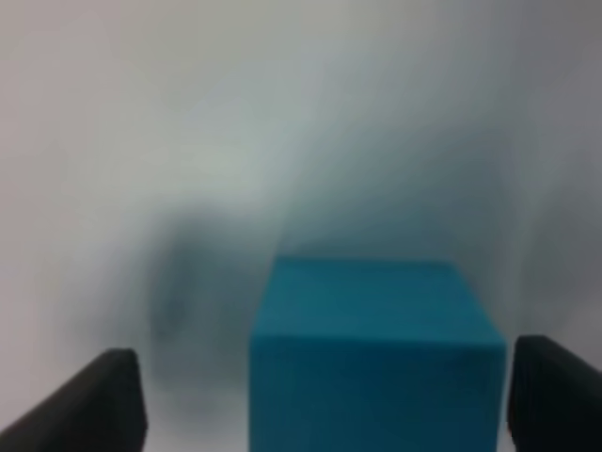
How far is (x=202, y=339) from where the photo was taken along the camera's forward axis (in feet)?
0.412

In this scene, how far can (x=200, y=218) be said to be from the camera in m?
0.120

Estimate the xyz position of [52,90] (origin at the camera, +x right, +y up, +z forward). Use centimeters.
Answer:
(-4.9, 2.7, 11.4)

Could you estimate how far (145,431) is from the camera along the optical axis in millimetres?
119

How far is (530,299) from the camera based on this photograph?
0.411ft

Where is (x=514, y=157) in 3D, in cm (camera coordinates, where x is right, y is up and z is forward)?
(4.3, 1.4, 11.8)

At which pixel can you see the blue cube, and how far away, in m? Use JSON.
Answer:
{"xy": [376, 357], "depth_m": 0.099}

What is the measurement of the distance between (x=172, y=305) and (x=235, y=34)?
58 mm

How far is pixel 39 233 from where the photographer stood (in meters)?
0.120

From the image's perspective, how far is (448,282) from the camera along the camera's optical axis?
11.9 centimetres

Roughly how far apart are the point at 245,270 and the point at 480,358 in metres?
0.051

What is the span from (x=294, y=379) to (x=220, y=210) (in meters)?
0.039

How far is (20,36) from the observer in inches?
4.39

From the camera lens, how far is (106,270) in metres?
0.122

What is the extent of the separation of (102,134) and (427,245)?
7.1 centimetres
